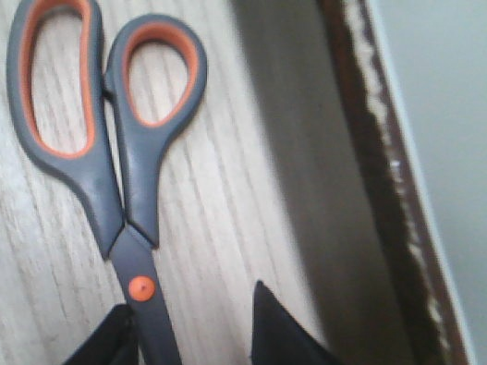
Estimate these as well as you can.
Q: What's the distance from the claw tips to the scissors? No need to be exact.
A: about 60 mm
